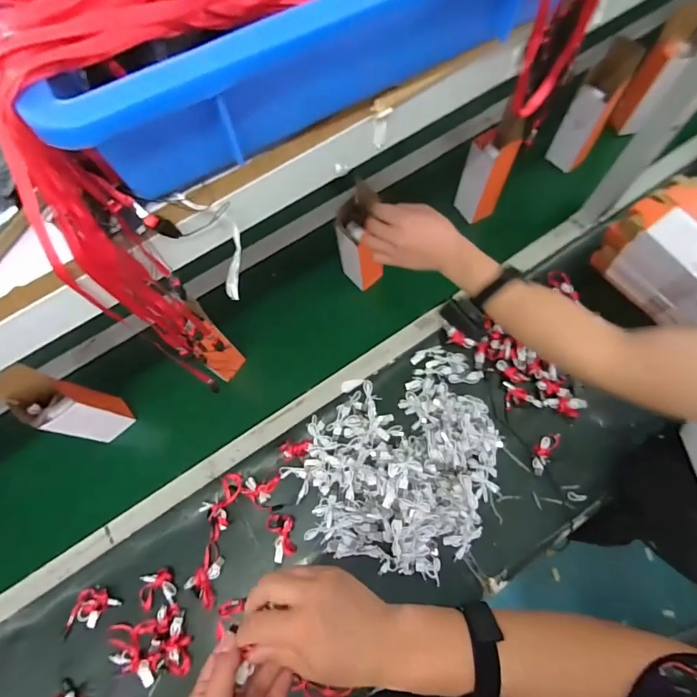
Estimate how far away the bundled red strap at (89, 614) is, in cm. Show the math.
Edges: (64, 635), (112, 594)
Physical span: about 10.2 cm
Span in the image = sqrt((112 - 64)^2 + (635 - 594)^2) = 63 px
Focal length: about 410 px
Distance = focal length * physical span / span in the image = 410 * 10.2 / 63 = 66.4 cm
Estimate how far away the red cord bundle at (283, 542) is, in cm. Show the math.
Edges: (277, 513), (280, 564)
Physical span: about 8.7 cm
Span in the image = sqrt((280 - 277)^2 + (564 - 513)^2) = 51 px
Distance = focal length * physical span / span in the image = 410 * 8.7 / 51 = 69.9 cm
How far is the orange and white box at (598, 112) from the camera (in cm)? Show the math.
Edges: (630, 39), (558, 169)
Physical span: about 30.0 cm
Span in the image = sqrt((630 - 558)^2 + (169 - 39)^2) = 149 px
Distance = focal length * physical span / span in the image = 410 * 30.0 / 149 = 82.6 cm
